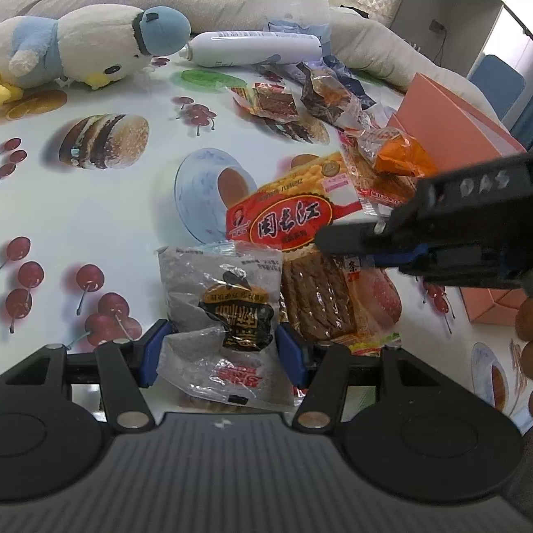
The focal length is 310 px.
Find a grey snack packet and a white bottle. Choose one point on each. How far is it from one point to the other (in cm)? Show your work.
Grey snack packet: at (224, 295), depth: about 14.8 cm
White bottle: at (252, 48), depth: about 38.3 cm
Gap in the image plane: about 33.7 cm
Depth gap = 38.3 - 14.8 = 23.5 cm
Straight-line distance = sqrt(gap in the image plane^2 + depth gap^2) = sqrt(33.7^2 + 23.5^2) = 41.1 cm
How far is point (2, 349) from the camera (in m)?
0.13
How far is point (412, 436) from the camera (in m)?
0.05
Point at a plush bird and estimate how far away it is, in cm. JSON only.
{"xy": [80, 44], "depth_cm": 24.7}
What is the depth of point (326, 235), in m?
0.16
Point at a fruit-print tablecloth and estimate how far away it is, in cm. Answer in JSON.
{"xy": [102, 214], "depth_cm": 20.6}
